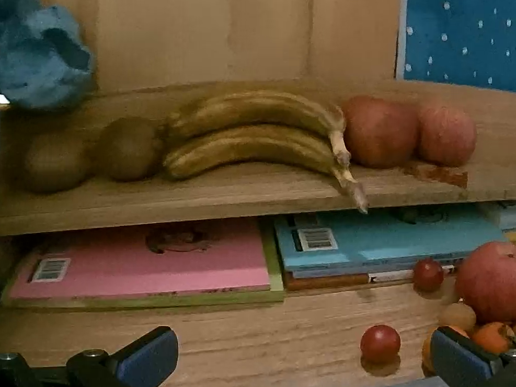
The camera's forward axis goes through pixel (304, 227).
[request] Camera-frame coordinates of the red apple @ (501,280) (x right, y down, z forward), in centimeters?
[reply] (13.3, 3.0, 23.9)
